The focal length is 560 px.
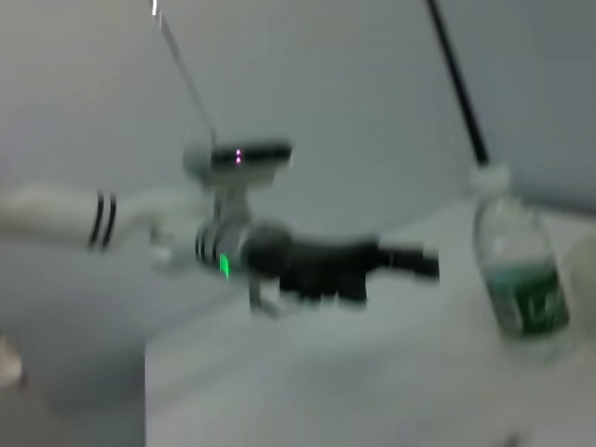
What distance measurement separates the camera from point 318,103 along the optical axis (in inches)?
34.65

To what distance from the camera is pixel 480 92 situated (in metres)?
0.89

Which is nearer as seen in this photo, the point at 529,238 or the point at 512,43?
the point at 529,238

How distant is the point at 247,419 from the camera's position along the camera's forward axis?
1.832 feet

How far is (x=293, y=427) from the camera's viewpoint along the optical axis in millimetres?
518

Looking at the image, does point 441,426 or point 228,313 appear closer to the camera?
point 441,426

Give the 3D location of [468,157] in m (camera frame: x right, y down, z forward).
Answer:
(0.282, -0.116, 0.972)

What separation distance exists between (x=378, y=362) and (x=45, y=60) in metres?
0.59

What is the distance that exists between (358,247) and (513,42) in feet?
1.51

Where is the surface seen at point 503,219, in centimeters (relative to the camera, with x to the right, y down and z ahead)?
(15.8, -0.5, 45.0)

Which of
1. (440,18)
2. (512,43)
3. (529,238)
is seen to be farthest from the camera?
(440,18)

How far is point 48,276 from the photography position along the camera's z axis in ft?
2.60

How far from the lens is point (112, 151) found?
80.4cm

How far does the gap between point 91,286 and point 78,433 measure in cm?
22.5

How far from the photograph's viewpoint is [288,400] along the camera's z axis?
0.56m

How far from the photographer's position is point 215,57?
2.713ft

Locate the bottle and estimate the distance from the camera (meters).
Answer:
(519, 280), 0.450 meters

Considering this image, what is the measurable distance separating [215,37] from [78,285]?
0.41 metres
